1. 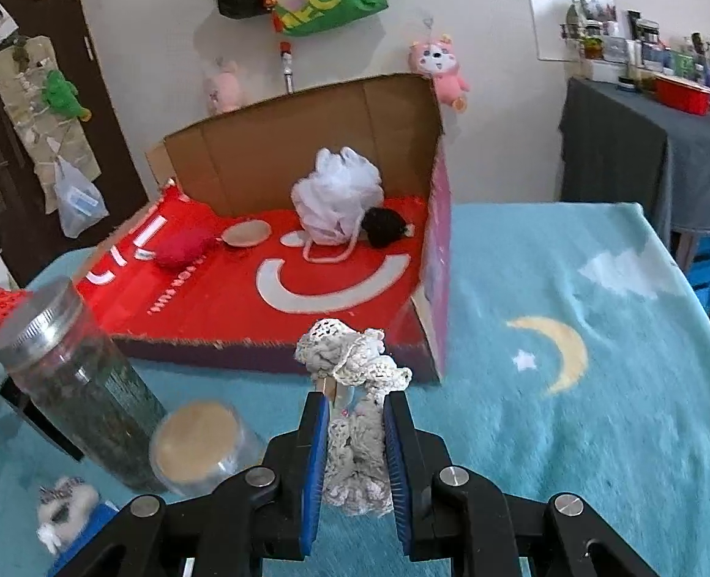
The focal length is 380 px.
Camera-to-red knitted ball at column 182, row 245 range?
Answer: 39.1 centimetres
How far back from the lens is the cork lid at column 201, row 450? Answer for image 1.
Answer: 11.4 centimetres
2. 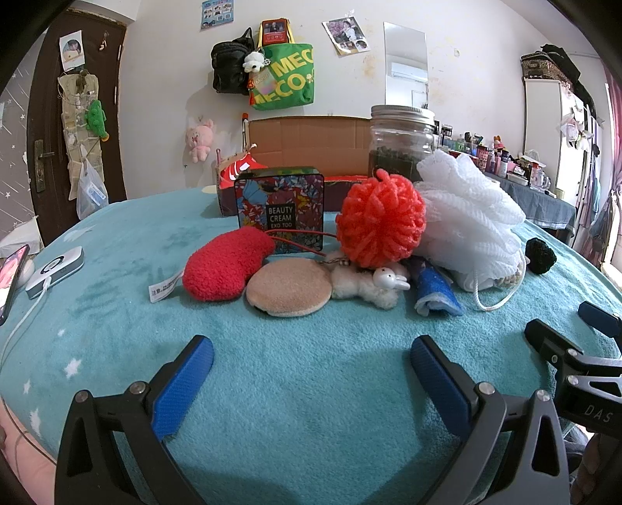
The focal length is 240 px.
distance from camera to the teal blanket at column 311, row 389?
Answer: 9.3 centimetres
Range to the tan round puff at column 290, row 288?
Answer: 14.2 centimetres
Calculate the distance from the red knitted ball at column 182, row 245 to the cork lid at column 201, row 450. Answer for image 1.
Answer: 32.8 centimetres
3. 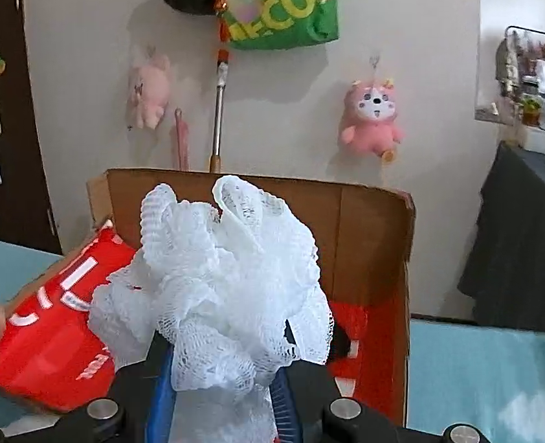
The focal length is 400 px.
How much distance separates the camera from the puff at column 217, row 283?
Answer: 11.4 centimetres
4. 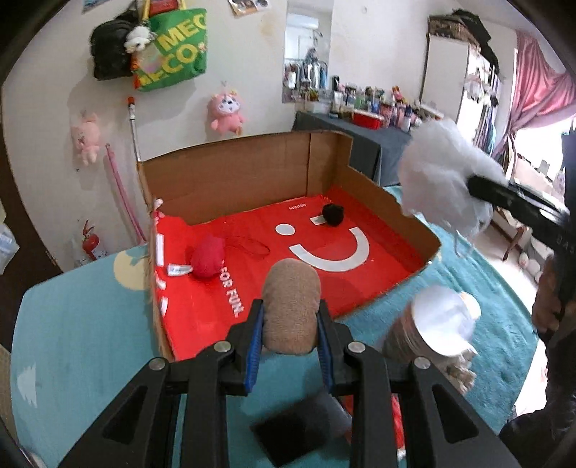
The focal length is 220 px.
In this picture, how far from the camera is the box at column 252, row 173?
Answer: 35.5 centimetres
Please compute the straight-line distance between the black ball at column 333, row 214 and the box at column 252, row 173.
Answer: 15.6 centimetres
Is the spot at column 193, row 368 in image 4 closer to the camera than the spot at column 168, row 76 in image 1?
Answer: yep
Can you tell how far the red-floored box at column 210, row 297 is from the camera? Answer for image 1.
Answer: 33.1 centimetres
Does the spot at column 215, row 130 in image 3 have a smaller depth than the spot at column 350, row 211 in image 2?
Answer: nope
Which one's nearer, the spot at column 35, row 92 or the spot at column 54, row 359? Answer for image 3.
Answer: the spot at column 54, row 359
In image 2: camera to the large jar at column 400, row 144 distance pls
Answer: 16.0 centimetres
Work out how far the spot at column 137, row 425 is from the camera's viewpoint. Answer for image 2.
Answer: 4.5 centimetres
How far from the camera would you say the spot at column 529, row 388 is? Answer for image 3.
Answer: 31.3 centimetres
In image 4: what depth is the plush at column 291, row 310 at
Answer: 10.2 centimetres
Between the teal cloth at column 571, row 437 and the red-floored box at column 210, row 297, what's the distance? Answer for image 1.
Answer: 30.7 centimetres
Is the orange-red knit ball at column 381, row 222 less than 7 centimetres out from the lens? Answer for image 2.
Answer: nope
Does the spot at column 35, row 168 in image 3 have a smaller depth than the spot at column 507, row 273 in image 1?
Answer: nope
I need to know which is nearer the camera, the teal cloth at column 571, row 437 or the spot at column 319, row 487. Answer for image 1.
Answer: the spot at column 319, row 487
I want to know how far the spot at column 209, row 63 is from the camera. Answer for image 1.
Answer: 119.1 centimetres
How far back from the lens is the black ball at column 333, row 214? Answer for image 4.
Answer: 37.2 centimetres
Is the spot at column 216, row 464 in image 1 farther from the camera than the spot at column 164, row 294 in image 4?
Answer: nope
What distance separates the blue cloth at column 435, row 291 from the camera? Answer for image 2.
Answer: 12.2 centimetres
